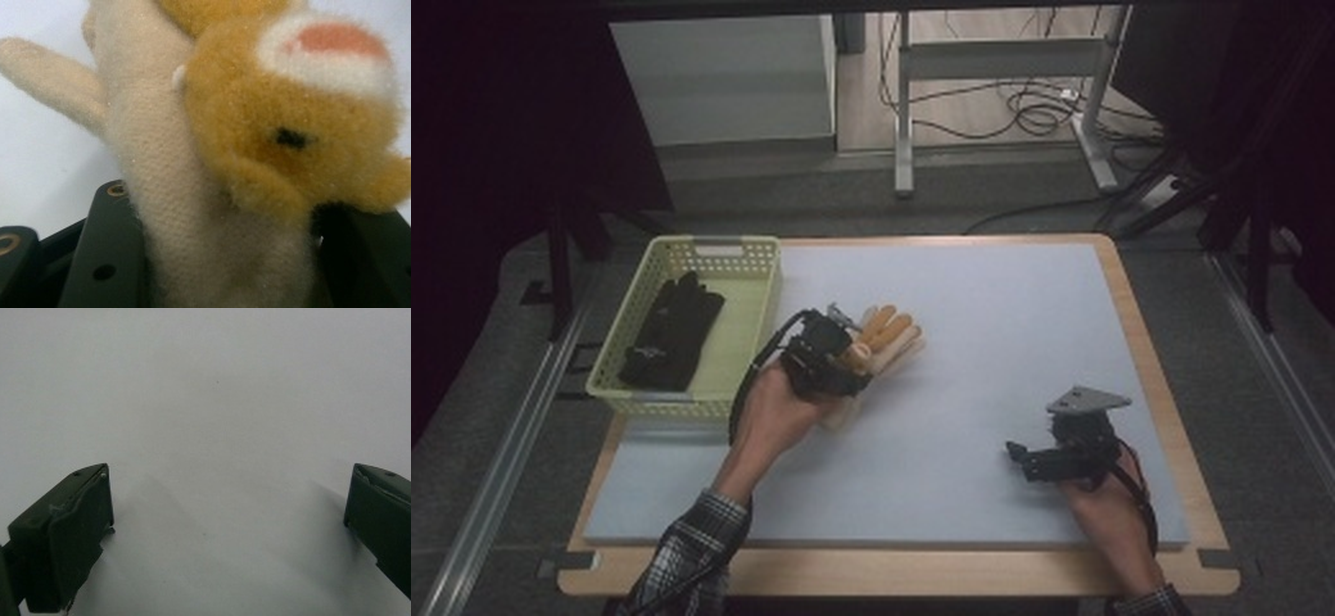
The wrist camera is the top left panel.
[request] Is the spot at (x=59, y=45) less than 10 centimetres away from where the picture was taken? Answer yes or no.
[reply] No
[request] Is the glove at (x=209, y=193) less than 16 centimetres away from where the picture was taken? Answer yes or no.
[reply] Yes
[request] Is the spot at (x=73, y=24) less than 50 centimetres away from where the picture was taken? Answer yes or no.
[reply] Yes
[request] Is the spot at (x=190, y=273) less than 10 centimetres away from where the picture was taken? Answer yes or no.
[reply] Yes
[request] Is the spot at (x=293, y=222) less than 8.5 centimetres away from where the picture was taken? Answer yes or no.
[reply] Yes
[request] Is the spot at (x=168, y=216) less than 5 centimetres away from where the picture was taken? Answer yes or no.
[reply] No
